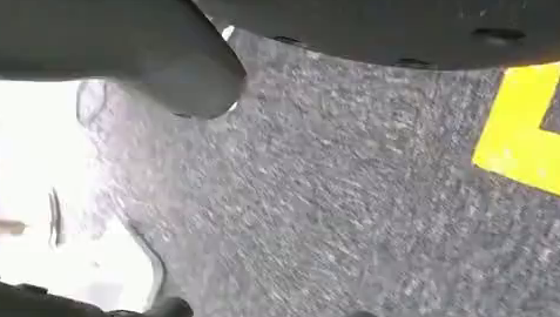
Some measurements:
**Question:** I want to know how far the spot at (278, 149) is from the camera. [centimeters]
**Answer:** 86.0

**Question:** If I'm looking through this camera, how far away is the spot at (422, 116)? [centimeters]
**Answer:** 65.6

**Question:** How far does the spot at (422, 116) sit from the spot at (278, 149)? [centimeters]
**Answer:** 27.5

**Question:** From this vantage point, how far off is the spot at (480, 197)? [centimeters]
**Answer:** 57.9

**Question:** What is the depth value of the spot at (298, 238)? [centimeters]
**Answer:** 79.1

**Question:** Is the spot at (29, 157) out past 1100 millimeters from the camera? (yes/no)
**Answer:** Yes.

